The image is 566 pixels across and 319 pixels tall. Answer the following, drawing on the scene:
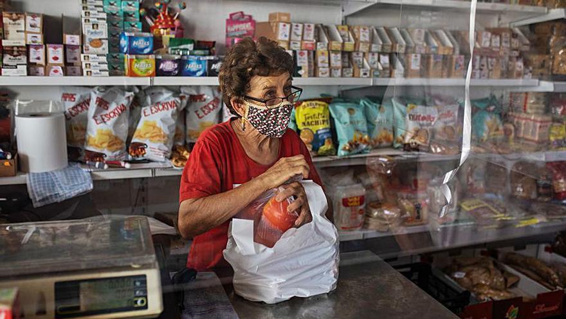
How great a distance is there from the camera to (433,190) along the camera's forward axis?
8.18ft

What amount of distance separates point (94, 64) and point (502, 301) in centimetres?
208

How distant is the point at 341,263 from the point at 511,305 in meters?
1.44

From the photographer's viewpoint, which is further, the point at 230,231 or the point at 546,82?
the point at 546,82

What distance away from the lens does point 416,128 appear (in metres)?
1.73

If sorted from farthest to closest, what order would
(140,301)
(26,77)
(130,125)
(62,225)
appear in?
(130,125)
(26,77)
(62,225)
(140,301)

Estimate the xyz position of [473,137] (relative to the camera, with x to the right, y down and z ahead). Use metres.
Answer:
(0.57, -0.07, 1.51)

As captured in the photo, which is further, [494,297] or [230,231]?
[494,297]

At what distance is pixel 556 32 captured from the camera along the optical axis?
64.2 inches

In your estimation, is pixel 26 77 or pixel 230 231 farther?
pixel 26 77

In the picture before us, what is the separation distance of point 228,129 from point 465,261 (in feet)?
5.86

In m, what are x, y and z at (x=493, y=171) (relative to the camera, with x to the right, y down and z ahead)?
(1.06, 0.06, 2.52)

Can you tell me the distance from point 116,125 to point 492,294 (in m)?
1.95

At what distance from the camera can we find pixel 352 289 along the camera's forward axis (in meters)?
1.19

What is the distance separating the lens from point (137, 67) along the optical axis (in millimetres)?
2172

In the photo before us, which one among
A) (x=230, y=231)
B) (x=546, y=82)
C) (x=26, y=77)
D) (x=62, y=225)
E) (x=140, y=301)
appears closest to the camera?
(x=140, y=301)

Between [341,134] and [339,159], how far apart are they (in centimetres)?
13

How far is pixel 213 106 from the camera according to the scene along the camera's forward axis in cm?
251

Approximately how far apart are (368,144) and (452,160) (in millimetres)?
1085

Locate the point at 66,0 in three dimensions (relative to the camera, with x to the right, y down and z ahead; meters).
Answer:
(-0.98, -0.72, 2.28)

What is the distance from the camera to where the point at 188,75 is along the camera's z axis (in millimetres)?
2289

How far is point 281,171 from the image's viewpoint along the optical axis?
1.29 metres

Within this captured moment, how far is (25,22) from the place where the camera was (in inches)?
80.0
